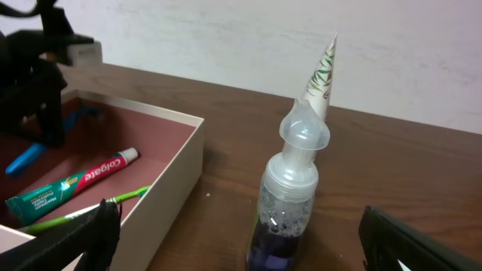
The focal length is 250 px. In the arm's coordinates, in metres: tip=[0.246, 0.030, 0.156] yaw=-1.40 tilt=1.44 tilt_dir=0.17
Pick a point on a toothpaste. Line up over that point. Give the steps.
Toothpaste: pixel (31, 205)
Going straight down, the gripper lands: below the image
Error right in the image: about -0.218 m
Error up in the image: about 0.118 m
Image right, in the arm's axes = (cos(yaw), sin(yaw)) = (cos(-1.40), sin(-1.40)) = (0.170, -0.985)
Image up, in the arm's axes = (-sin(yaw), cos(yaw)) = (0.985, 0.170)
Move = error right * image right + error up * image up = -0.218 * (0.170, -0.985) + 0.118 * (0.985, 0.170) = (0.079, 0.235) m
Target = tip + move = (0.246, 0.030) + (0.079, 0.235) = (0.325, 0.265) m
Length of the move = sqrt(0.079^2 + 0.235^2) = 0.248 m
Lined up already (within 0.02 m)? 0.248 >= 0.02, so no
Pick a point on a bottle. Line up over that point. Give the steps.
Bottle: pixel (290, 176)
Going straight down, the gripper lands: below the image
Error right in the image: about 0.037 m
Error up in the image: about 0.067 m
Image right, in the arm's axes = (cos(yaw), sin(yaw)) = (cos(-1.40), sin(-1.40)) = (0.170, -0.985)
Image up, in the arm's axes = (-sin(yaw), cos(yaw)) = (0.985, 0.170)
Move = error right * image right + error up * image up = 0.037 * (0.170, -0.985) + 0.067 * (0.985, 0.170) = (0.072, -0.025) m
Target = tip + move = (0.246, 0.030) + (0.072, -0.025) = (0.318, 0.005) m
Length of the move = sqrt(0.072^2 + (-0.025)^2) = 0.076 m
Lined up already (within 0.02 m)? 0.076 >= 0.02, so no
